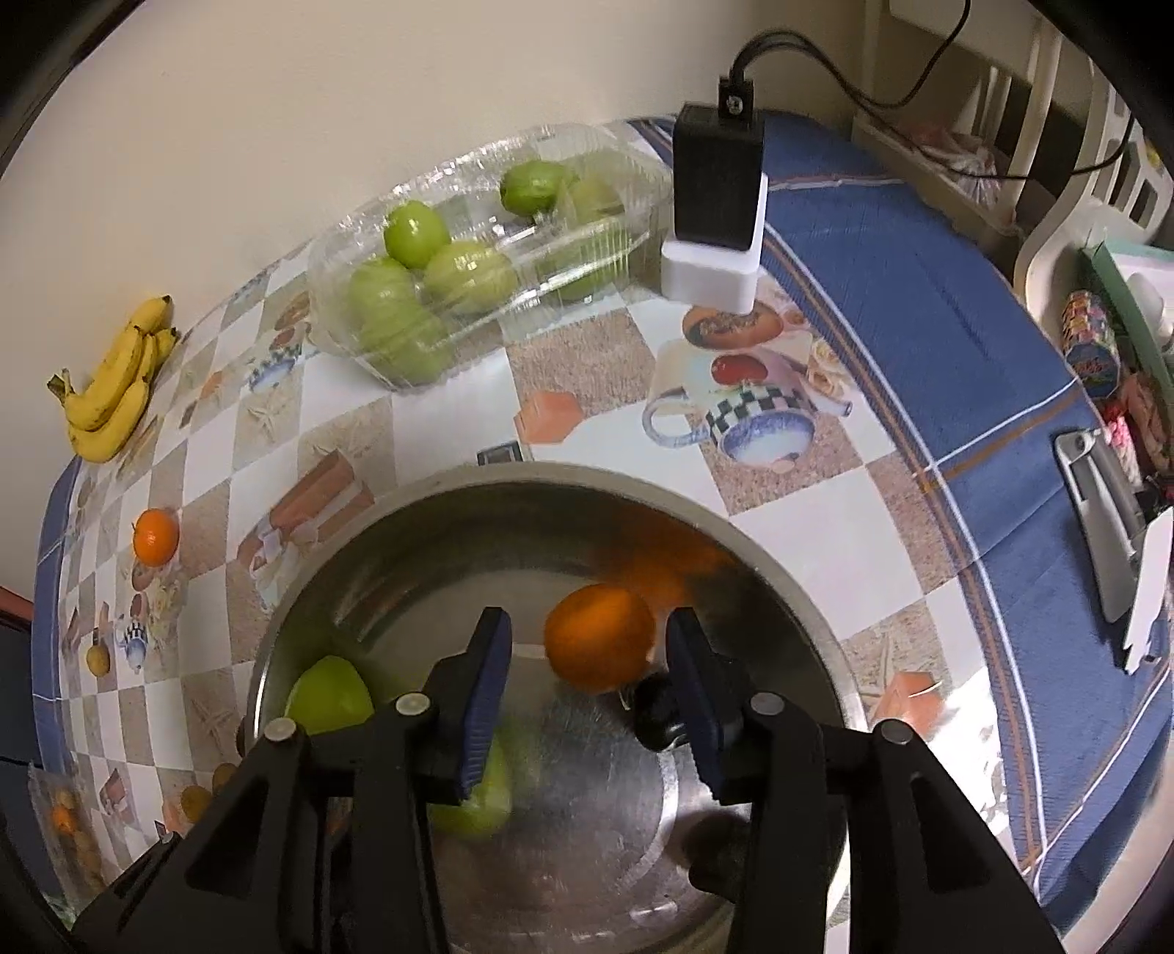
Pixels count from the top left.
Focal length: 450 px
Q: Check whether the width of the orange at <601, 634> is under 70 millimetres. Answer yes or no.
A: yes
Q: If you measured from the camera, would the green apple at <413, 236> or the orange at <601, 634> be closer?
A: the orange
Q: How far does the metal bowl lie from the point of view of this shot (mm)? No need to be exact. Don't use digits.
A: one hundred twenty-nine millimetres
